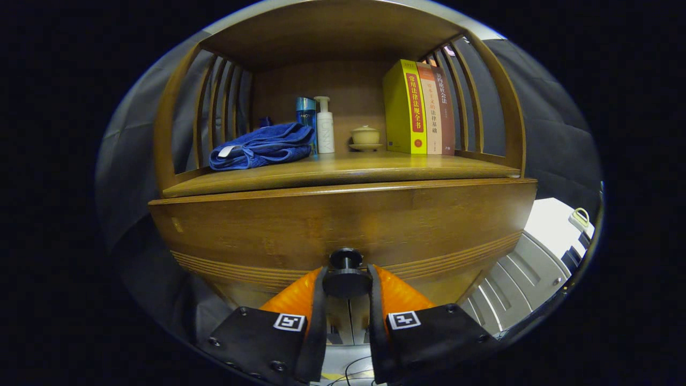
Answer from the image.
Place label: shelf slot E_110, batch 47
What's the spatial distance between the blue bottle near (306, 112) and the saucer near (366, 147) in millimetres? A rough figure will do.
183mm

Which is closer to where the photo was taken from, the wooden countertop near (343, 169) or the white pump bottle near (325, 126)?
The wooden countertop

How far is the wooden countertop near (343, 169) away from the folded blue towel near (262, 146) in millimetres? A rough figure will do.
152mm

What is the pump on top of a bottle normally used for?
It is pressed to dispense the liquid inside.

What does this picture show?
A robot gripper with orange fingers is in front of a wooden cabinet whose shelf holds a blue cloth, bottles, a small lidded bowl and some thick books.

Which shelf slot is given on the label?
Slot E_110

